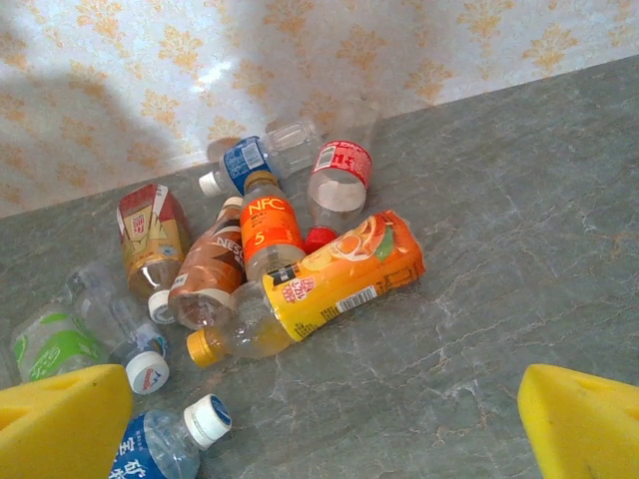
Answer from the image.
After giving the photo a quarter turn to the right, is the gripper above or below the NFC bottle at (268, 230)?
below
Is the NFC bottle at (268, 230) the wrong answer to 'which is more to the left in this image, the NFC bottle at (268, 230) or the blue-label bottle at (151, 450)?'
yes
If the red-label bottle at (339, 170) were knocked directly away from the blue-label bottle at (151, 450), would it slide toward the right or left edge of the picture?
right
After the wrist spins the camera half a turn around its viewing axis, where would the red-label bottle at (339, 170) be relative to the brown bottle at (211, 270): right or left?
left
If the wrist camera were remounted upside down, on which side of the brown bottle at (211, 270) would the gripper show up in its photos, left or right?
left
